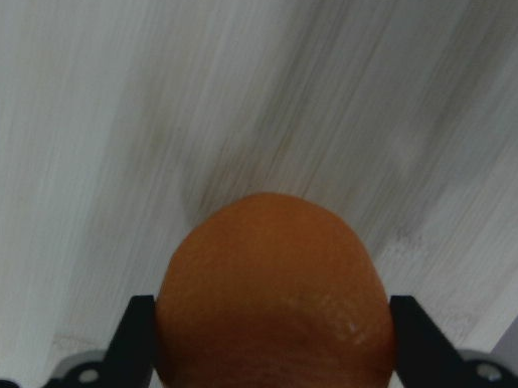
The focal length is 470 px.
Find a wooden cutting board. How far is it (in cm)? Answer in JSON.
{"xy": [164, 63], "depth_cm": 15.1}
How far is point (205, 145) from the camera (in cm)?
16.3
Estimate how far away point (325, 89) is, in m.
0.157
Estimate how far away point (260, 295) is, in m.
0.119
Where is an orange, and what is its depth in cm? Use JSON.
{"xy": [272, 300], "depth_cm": 11.8}
